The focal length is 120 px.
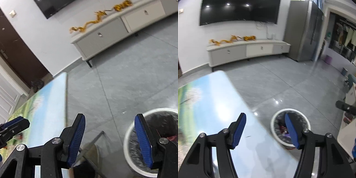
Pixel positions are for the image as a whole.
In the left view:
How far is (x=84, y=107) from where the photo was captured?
1107 millimetres

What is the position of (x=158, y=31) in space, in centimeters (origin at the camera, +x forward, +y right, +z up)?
(125.0, 83.9, 71.9)

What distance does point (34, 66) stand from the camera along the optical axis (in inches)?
95.24

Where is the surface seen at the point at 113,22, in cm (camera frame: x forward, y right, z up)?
(124.4, 24.8, 75.3)

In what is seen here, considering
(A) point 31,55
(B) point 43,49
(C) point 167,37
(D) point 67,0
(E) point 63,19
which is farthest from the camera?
(A) point 31,55

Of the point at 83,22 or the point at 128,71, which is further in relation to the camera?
the point at 83,22

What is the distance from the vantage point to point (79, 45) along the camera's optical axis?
54.03 inches

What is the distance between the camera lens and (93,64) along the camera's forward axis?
1576 mm

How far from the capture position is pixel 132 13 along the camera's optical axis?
1.19 metres

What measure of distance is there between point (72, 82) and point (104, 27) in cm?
76.8

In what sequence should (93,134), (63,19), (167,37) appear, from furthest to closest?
1. (63,19)
2. (167,37)
3. (93,134)

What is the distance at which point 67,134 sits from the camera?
0.294 feet

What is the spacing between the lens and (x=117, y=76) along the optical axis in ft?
3.67

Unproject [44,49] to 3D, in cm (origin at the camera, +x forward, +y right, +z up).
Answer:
(166.3, -66.0, 56.3)

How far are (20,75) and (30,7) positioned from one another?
1618 millimetres

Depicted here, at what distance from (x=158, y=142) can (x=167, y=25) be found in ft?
5.69

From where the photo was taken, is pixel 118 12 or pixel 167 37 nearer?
pixel 167 37

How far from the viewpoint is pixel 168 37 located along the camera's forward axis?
1055 mm

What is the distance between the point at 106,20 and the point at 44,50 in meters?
0.96

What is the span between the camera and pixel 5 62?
7.404 ft

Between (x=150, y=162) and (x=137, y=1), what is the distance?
1.87 meters

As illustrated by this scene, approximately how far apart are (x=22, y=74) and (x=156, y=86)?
263.4cm

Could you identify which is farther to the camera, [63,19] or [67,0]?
[63,19]
